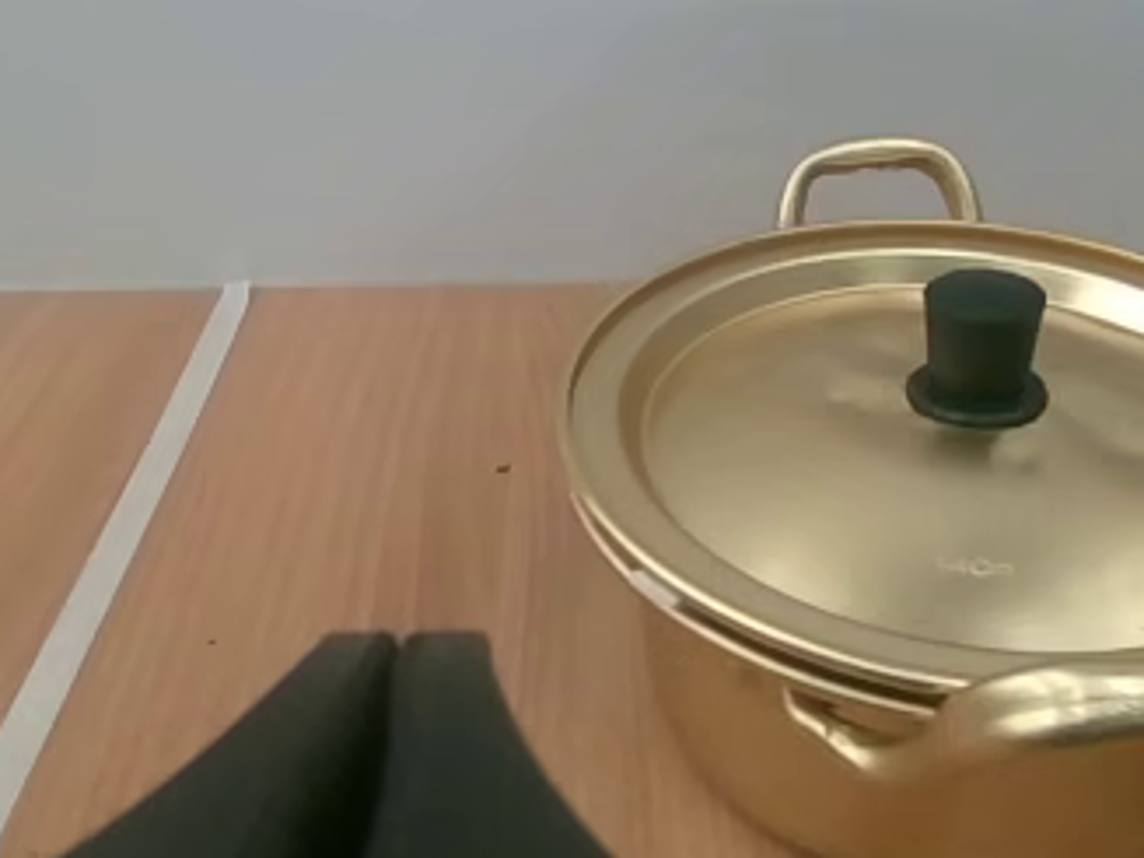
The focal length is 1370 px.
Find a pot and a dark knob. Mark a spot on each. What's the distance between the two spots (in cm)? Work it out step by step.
Pot: pixel (1005, 527), depth ≈ 24.9 cm
Dark knob: pixel (981, 316), depth ≈ 26.3 cm
Offset across the image ≈ 3.9 cm
Depth offset = 26.3 - 24.9 = 1.4 cm
Straight-line distance = √(offset across the image² + depth offset²) = √(3.9² + 1.4²) = 4.1 cm
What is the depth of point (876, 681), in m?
0.217
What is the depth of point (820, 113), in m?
0.458
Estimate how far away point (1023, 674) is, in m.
0.199
